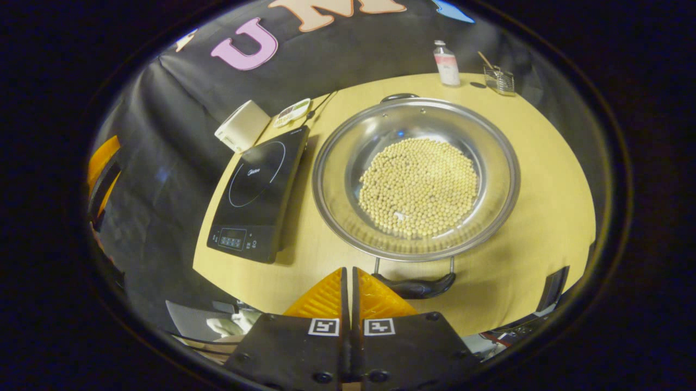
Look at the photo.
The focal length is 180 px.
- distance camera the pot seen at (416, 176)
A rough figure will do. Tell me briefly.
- About 26 centimetres from the camera.
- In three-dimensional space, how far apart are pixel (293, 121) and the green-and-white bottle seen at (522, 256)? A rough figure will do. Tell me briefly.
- I can't tell, because I don't see any green-and-white bottle.
